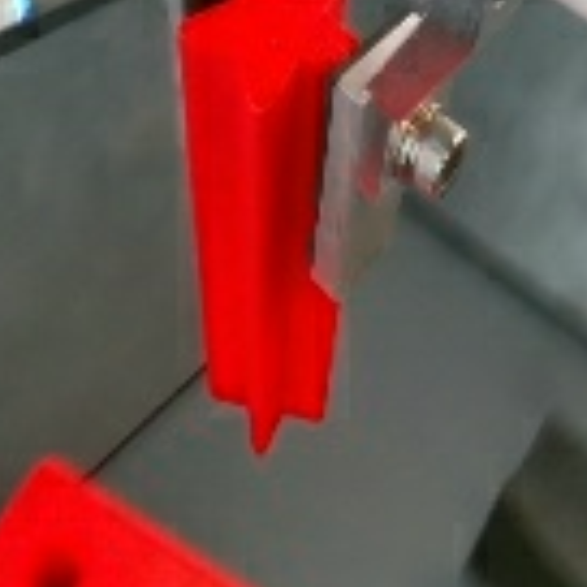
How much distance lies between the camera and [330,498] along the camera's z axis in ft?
1.524

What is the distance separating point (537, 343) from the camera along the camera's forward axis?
58.2 cm

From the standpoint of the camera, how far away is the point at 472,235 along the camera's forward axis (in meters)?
0.633

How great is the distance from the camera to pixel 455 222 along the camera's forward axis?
2.101 ft

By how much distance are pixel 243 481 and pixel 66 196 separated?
0.188 meters

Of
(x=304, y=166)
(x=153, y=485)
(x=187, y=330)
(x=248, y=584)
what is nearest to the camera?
(x=304, y=166)

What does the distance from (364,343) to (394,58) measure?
0.448m

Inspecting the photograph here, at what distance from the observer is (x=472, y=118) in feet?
2.114

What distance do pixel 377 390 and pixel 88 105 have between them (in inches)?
10.41

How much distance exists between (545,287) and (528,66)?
15.2 cm

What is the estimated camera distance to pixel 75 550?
36.2cm

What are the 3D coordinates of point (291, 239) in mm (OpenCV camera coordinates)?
(-1, -8, 137)

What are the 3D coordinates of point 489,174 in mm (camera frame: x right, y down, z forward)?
(177, -80, 633)

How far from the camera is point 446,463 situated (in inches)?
19.49

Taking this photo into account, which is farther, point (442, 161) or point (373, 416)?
point (373, 416)

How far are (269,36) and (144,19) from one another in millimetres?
400

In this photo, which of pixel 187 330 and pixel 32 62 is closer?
pixel 32 62

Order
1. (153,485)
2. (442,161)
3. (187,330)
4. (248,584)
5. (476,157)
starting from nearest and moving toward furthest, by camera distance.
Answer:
(442,161)
(248,584)
(153,485)
(187,330)
(476,157)

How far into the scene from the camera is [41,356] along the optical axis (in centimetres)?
42.2

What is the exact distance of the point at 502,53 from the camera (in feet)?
2.108

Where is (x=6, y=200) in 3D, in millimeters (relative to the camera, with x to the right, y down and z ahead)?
(-182, -44, 414)

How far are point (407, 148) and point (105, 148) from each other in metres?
0.387

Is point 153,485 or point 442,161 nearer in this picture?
point 442,161
